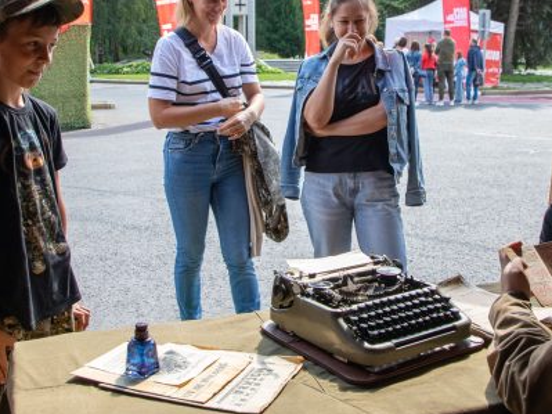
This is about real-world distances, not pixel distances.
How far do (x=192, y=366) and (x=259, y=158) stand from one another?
1.73 meters

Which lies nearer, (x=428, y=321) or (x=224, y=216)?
(x=428, y=321)

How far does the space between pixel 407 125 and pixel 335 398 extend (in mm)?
2131

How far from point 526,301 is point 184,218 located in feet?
6.19

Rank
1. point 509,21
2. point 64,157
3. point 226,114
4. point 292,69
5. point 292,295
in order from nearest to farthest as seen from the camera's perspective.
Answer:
point 292,295 < point 64,157 < point 226,114 < point 509,21 < point 292,69

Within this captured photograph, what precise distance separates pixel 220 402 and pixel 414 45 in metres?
19.1

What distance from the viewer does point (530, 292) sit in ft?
6.72

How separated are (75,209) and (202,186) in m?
4.35

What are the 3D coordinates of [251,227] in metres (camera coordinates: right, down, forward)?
(-0.12, 0.10, 3.54)

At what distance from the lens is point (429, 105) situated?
17741 mm

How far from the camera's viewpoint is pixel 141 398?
168cm

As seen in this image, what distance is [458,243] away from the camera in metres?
6.07

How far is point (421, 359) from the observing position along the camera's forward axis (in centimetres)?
185

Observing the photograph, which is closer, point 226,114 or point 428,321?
point 428,321

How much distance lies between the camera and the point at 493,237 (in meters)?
6.26

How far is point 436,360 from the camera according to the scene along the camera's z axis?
1.86 m

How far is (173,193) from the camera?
3.47 m

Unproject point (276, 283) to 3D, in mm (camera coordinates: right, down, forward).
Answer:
(2, 215, 2038)

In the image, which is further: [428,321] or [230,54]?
[230,54]

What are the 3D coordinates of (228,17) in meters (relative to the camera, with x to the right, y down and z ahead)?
(-2.33, -9.39, 34.37)

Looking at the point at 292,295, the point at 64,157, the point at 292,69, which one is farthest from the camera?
the point at 292,69

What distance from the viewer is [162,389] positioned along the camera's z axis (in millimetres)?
1703

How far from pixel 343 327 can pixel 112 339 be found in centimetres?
66
